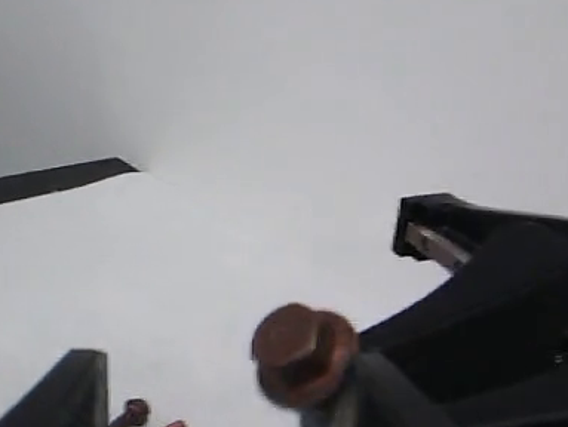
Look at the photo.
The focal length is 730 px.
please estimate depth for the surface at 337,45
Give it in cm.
74.3 cm.
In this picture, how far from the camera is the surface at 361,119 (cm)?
74.8 cm.
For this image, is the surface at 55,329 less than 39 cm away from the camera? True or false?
False.
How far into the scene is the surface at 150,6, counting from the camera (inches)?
33.4 in.
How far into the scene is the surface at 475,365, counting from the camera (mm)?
164 mm.
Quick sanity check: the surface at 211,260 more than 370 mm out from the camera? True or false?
True.
